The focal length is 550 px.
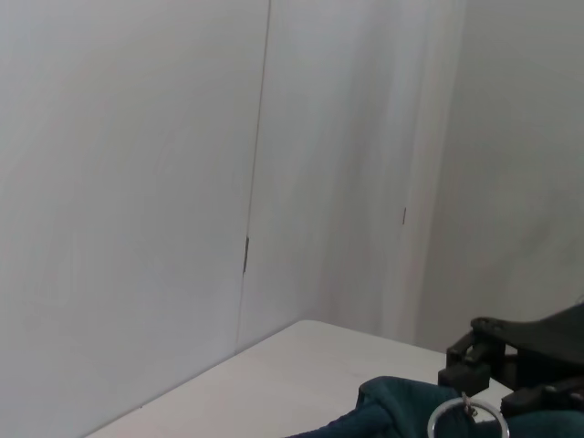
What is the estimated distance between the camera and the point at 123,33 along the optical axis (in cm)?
43.3

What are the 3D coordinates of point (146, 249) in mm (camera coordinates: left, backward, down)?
(126, -502, 25)

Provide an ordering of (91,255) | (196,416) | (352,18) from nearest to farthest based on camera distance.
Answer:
(91,255) < (196,416) < (352,18)

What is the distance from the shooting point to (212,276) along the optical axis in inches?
24.01

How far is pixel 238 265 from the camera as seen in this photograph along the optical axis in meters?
0.66

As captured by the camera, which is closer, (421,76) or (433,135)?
(421,76)

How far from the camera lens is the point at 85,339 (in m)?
0.46

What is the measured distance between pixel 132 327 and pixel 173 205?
4.62 inches

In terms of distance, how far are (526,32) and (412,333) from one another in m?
0.93

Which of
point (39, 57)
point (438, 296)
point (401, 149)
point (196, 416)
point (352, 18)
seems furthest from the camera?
point (438, 296)

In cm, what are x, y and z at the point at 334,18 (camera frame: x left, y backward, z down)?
(-6.7, -77.9, -28.3)

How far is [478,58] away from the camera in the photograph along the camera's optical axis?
5.277 ft

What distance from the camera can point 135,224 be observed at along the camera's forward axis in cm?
48.3

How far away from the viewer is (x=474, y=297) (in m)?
1.66

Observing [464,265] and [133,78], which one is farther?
[464,265]

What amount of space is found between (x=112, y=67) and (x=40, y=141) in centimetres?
8.6

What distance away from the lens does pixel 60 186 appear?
0.40m

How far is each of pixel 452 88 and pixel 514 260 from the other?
523mm

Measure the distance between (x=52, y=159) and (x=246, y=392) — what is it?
1.094 ft

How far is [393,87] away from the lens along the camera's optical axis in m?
1.08

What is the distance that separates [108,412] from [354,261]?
63.1cm

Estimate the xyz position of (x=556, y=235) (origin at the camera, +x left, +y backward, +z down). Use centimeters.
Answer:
(-74.2, -154.2, 3.9)

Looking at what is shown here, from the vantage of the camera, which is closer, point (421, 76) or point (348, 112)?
point (348, 112)
